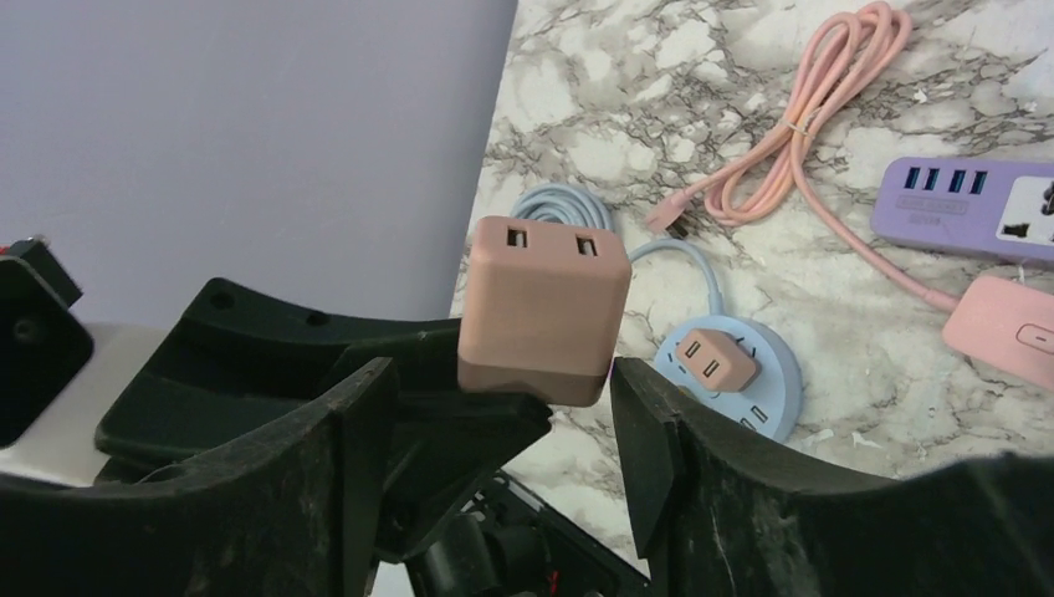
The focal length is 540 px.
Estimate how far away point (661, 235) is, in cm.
47.4
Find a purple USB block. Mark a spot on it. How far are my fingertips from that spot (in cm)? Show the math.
Where the fingertips would meet: pixel (506, 368), depth ≈ 14.9 cm
Purple USB block: pixel (963, 205), depth ≈ 29.5 cm
Ahead = object depth − fingertip depth = 29.5 − 14.9 = 14.6 cm
Right of the fingertips ≈ 24.6 cm
Down from the fingertips ≈ -7.2 cm
Total distance = √(ahead² + right² + down²) = √(14.6² + 24.6² + (-7.2)²) = 29.5 cm
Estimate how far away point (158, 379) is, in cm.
15.5
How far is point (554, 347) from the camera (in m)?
0.137
